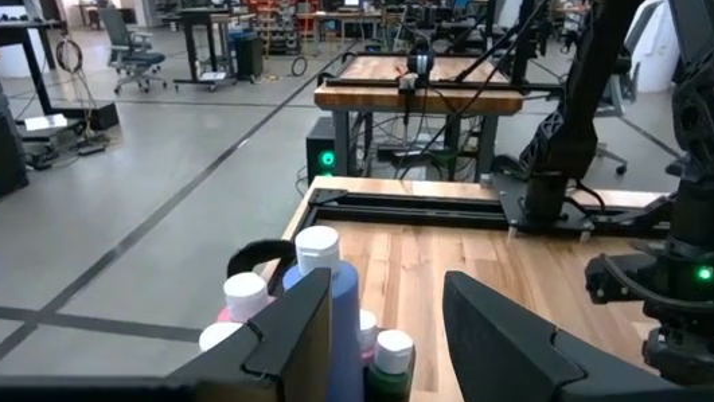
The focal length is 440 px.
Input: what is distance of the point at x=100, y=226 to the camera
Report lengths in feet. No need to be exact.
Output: 8 feet
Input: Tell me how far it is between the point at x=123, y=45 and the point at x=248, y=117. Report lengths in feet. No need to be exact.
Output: 8 feet
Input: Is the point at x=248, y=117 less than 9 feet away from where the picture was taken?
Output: No
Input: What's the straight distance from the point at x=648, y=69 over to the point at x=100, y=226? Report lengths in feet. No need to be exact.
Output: 17 feet
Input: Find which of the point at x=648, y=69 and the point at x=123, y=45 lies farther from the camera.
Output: The point at x=123, y=45
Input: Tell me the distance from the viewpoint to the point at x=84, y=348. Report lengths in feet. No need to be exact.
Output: 5 feet
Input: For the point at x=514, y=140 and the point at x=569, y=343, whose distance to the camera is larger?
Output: The point at x=514, y=140
